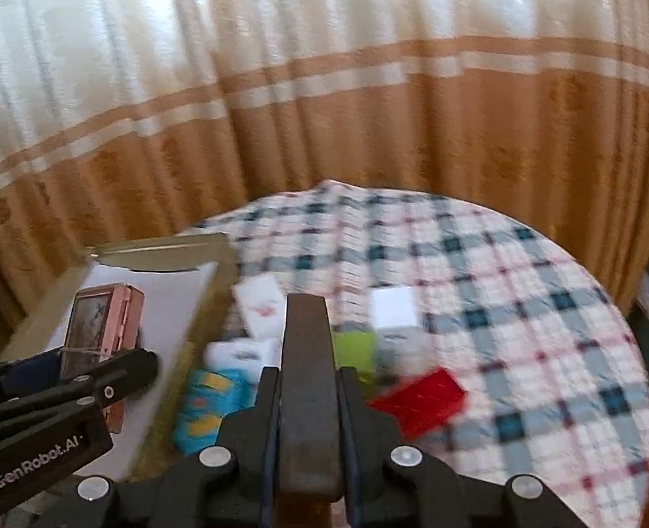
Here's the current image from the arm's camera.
- Which is more close to camera, the spot at pixel <381, 493> or the spot at pixel <545, 200>?
- the spot at pixel <381, 493>
- Which is more close to camera, the spot at pixel <442, 202> or the spot at pixel <605, 477>?
- the spot at pixel <605, 477>
- Which is more close to camera, the spot at pixel <254, 350> or the spot at pixel <534, 54>?
- the spot at pixel <254, 350>
- what depth is the spot at pixel <497, 341> at
Roughly is fine. Write numbers in words.
- twenty-nine centimetres
- Report the point-to-point distance between the spot at pixel <545, 200> and the spot at pixel <254, 350>. Roughly is fine. Write numbers in words.
- seventy-four centimetres
- Distance, the spot at pixel <605, 477> to the spot at pixel <534, 54>? Roughly is fine. Write numbers in words.
- sixty-seven centimetres
- Distance, the spot at pixel <381, 493> to the spot at pixel <442, 202>? Roughly is fine. Write numbers in words.
- forty-four centimetres
